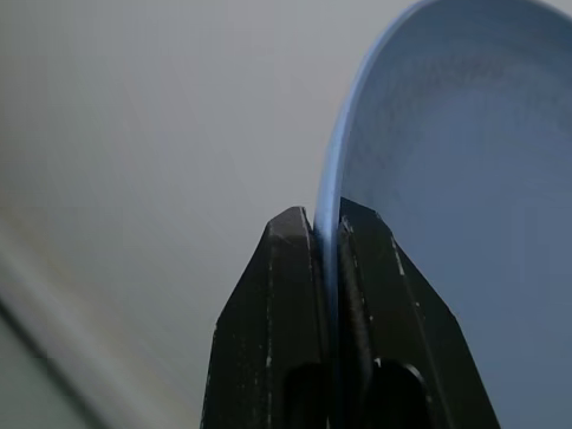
Am I right that pixel <489, 218> is closer to the camera than pixel <414, 329>, or not?
A) No
B) Yes
A)
From the camera, how far is pixel <284, 348>?
A) 63 millimeters
B) 137 millimeters
A)
Range to pixel <14, 365>?
A) 477 millimeters
B) 897 millimeters
B)
Which of pixel <376, 57> and pixel <455, 345> is the camera farther from?
A) pixel <376, 57>
B) pixel <455, 345>
A)
For this image, is pixel <364, 377> less than 30 millimeters away from the camera?
A) No
B) Yes
A)
